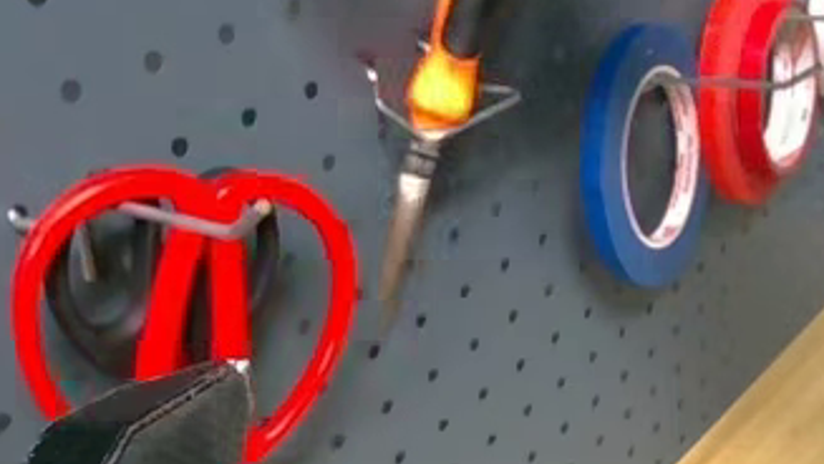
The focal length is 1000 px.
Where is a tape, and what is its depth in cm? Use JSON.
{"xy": [646, 59], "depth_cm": 40.3}
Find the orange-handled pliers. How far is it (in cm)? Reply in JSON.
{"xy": [444, 84], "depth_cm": 30.3}
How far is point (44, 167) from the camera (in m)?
0.244
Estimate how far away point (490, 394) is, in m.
0.399
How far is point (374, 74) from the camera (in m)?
0.310
